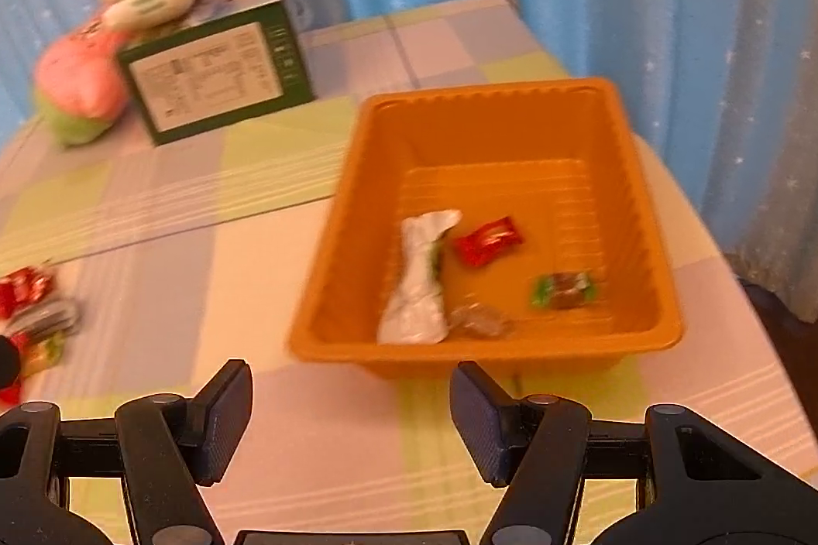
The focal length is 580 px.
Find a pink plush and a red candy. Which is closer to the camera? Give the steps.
Pink plush: at (78, 87), depth ≈ 65.9 cm
Red candy: at (489, 241), depth ≈ 40.7 cm
Depths: 40.7 < 65.9
Closer: red candy
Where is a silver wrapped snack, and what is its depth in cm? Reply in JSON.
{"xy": [419, 280], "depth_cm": 38.9}
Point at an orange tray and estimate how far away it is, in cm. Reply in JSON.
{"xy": [640, 199], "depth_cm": 33.6}
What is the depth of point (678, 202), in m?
0.41
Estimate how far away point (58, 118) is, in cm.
68.7
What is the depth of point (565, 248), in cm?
40.9
